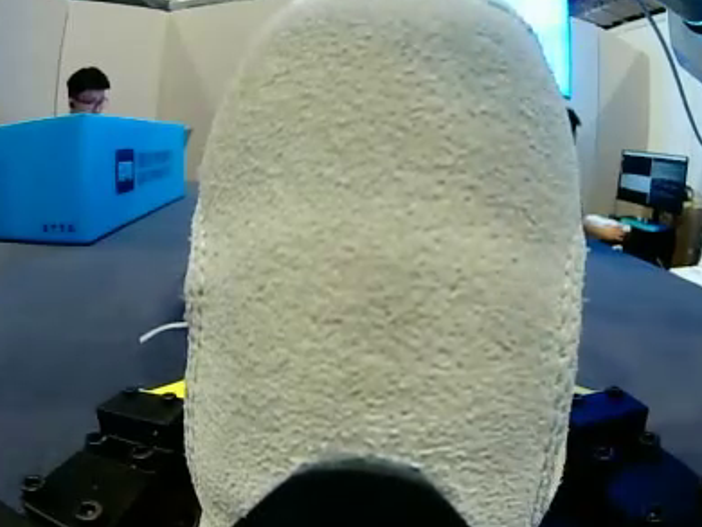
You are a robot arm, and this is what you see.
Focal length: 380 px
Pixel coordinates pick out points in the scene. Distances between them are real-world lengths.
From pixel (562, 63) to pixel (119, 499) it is 193 cm.
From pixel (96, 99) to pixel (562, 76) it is 211 cm.
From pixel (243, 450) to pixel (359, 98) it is 6 cm.
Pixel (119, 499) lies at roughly 5 cm from the camera.
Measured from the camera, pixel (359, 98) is 5 cm away.
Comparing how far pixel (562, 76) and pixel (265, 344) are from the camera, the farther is pixel (562, 76).
